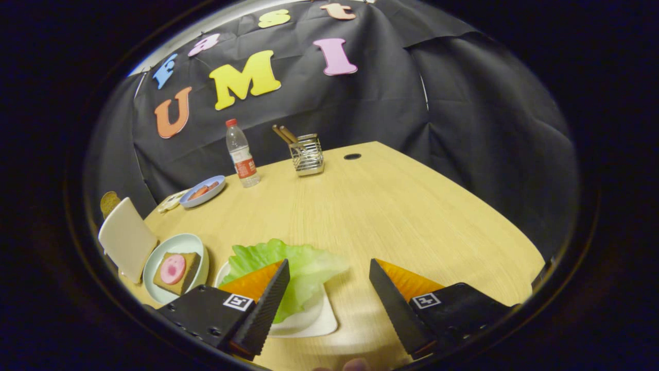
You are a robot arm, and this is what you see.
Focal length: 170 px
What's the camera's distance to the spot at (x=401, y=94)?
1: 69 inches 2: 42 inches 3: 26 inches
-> 3
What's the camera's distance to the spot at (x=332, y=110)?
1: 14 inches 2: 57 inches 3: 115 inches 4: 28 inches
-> 4
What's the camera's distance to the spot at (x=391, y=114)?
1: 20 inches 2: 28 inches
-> 2
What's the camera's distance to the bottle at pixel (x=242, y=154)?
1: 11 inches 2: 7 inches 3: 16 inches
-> 3
